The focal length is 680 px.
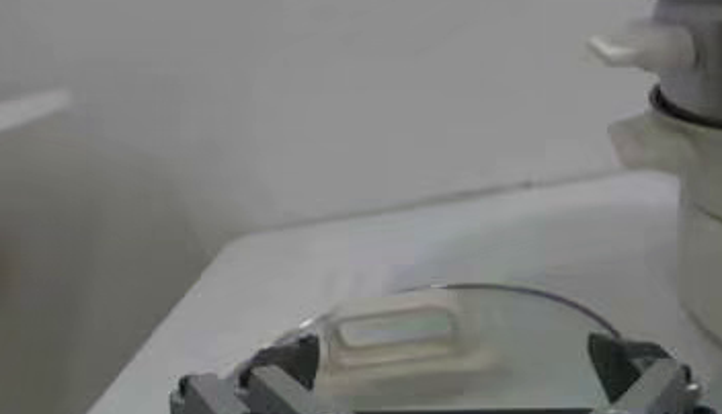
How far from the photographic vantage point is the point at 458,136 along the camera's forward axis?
0.746 metres

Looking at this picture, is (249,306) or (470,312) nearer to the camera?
(470,312)

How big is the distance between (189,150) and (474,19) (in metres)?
0.359

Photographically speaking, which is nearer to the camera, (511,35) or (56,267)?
(511,35)

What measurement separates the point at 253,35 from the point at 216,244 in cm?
25.6

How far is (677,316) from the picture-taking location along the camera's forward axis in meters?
0.441

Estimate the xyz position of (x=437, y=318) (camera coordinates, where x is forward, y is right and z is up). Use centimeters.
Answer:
(44.2, 5.1, -7.3)

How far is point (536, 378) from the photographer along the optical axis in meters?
0.414

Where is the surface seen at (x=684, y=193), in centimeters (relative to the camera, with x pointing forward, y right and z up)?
(39.6, 19.8, 0.8)

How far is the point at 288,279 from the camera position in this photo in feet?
2.145

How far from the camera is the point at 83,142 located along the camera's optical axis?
0.821 meters

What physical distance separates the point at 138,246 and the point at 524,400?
0.591 meters

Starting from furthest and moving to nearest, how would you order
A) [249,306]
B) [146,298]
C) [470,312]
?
1. [146,298]
2. [249,306]
3. [470,312]

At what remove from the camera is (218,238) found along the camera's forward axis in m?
0.833

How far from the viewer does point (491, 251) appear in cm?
61.4

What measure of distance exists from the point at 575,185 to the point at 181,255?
18.80 inches

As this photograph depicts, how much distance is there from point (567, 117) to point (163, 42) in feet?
1.495

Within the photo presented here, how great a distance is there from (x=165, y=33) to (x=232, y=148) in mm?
146

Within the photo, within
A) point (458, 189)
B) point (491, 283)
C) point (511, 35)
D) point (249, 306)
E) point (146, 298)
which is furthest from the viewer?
point (146, 298)

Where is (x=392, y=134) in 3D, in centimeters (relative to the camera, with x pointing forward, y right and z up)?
(75.7, 3.7, 8.2)

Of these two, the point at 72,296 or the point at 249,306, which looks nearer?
the point at 249,306

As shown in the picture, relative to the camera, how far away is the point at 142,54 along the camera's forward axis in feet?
2.541

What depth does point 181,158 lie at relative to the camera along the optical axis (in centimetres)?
80.8
